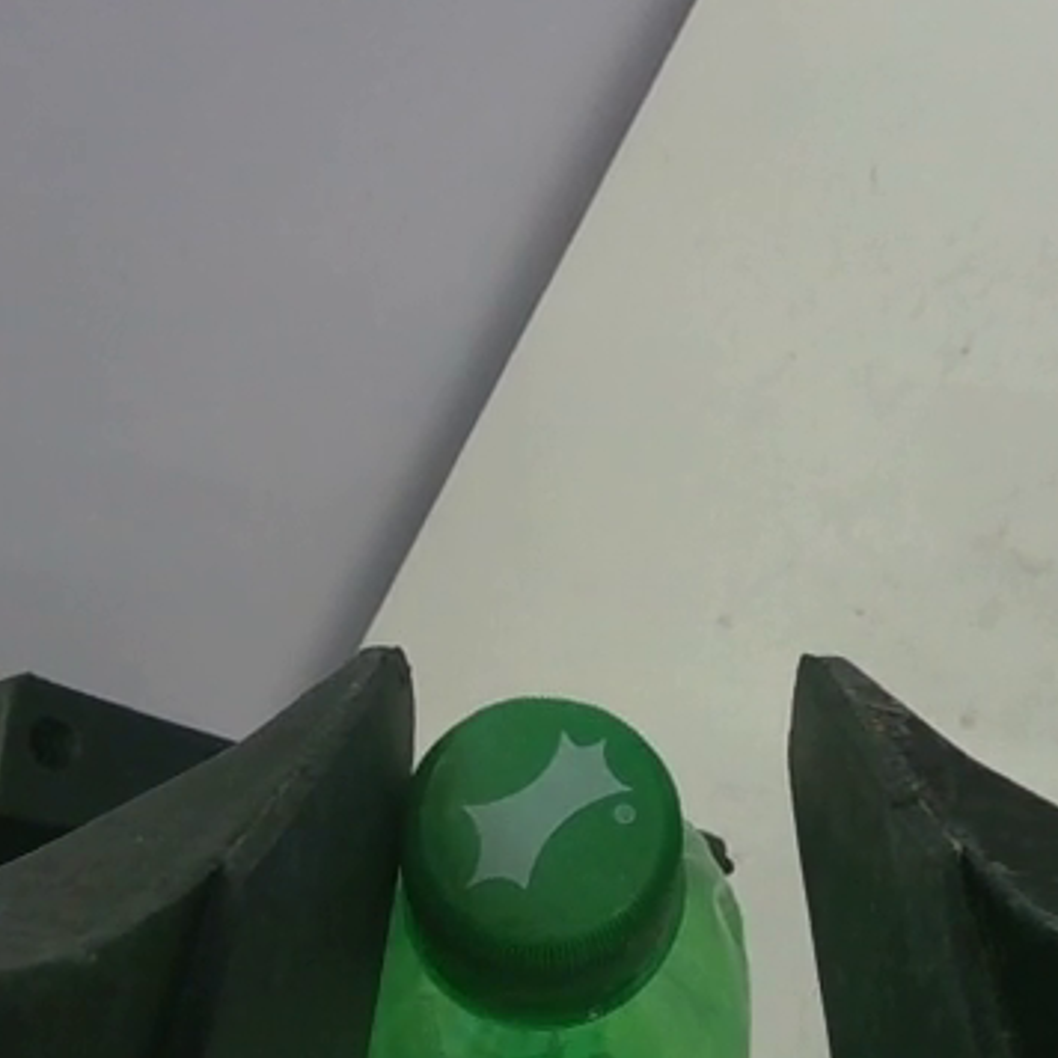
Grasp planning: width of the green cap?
approximately 2.7 centimetres
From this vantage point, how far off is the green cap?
approximately 12.5 centimetres
